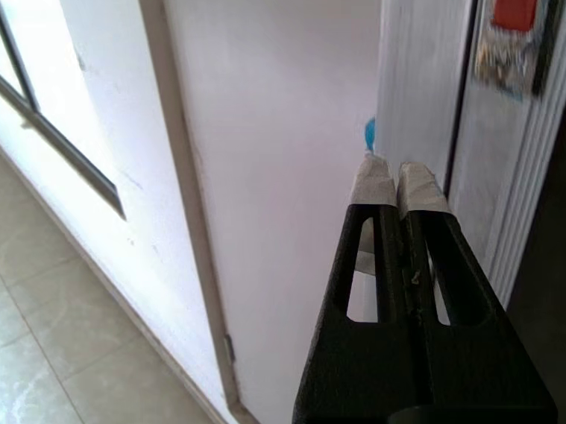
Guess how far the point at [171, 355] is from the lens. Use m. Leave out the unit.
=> 1.64
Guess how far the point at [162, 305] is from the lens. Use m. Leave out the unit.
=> 1.44
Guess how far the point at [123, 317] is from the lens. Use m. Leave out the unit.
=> 1.89
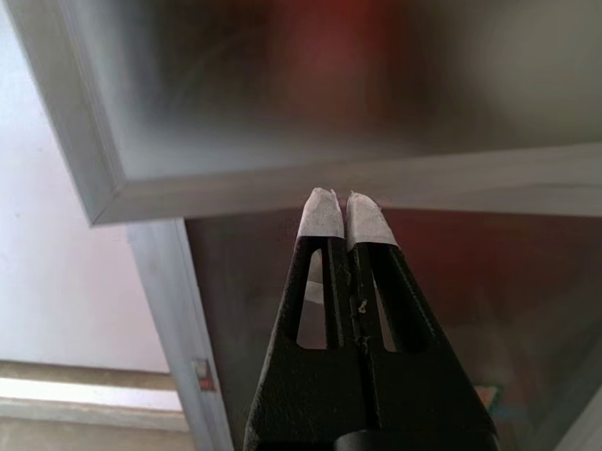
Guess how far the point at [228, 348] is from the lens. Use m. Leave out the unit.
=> 0.65
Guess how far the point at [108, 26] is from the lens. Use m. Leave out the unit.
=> 0.26
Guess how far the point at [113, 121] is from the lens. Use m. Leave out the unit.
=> 0.29
